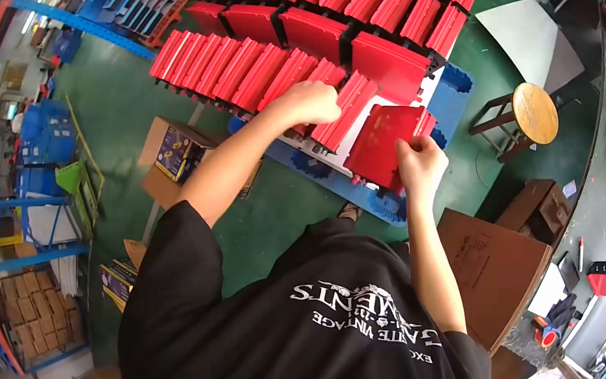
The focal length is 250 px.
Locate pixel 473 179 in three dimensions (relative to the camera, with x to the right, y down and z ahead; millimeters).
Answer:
(1035, -77, 1271)

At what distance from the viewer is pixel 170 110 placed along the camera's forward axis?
73.09 inches

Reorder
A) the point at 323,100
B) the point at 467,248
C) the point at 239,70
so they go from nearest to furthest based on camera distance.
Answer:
the point at 323,100, the point at 239,70, the point at 467,248

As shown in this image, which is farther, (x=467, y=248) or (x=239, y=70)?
(x=467, y=248)

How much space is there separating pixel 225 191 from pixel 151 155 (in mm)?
1165

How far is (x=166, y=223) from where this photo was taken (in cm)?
29.0

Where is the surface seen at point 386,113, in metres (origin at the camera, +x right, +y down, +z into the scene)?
(0.194, -0.181, 0.549)

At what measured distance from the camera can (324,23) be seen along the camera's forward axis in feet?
1.620

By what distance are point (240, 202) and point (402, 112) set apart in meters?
1.305

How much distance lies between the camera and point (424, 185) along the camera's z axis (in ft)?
1.157

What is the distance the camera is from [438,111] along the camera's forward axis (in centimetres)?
120.9

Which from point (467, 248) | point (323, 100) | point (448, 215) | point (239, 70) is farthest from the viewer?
point (448, 215)

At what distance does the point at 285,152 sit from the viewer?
1.450 metres

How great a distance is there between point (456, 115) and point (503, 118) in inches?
11.23

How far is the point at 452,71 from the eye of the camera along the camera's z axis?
116.0 cm

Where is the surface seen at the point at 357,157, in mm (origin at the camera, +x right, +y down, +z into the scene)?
(122, -74, 556)

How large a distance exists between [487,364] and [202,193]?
1.730 feet

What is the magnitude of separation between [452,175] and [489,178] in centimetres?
26.3

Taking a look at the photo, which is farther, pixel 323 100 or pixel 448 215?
pixel 448 215

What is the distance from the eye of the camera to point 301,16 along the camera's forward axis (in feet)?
1.686

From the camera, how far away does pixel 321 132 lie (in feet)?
1.572

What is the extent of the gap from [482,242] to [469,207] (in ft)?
1.584
